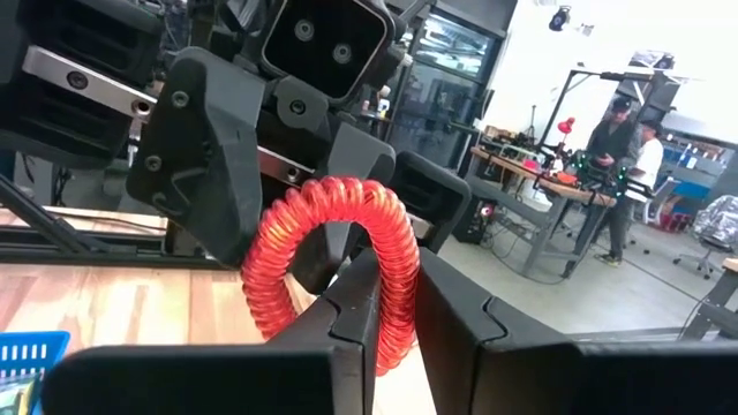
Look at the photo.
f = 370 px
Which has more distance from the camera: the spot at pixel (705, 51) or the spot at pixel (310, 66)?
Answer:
The spot at pixel (705, 51).
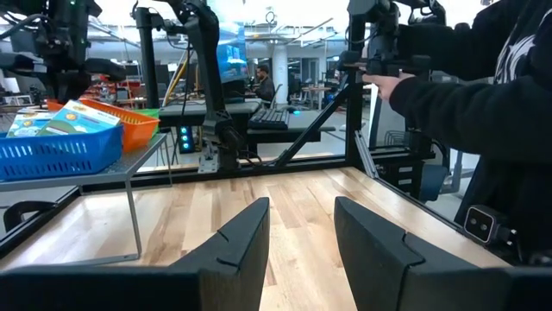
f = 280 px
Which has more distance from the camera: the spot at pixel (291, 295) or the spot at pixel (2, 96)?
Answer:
The spot at pixel (2, 96).
